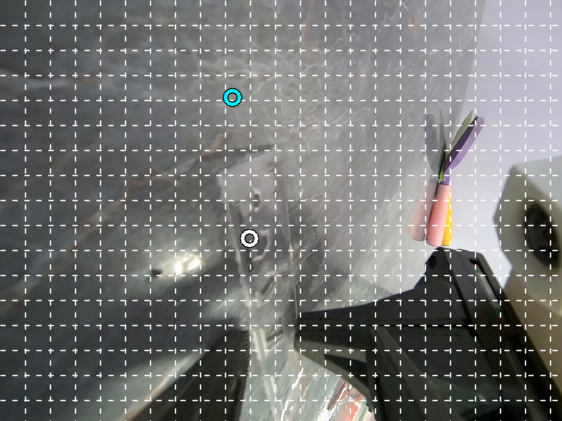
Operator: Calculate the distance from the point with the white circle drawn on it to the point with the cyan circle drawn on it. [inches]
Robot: Roughly 1.8 inches in a straight line.
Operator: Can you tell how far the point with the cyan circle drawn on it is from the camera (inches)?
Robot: Roughly 2.8 inches from the viewpoint.
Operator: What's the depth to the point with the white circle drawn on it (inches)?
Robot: Roughly 3.5 inches.
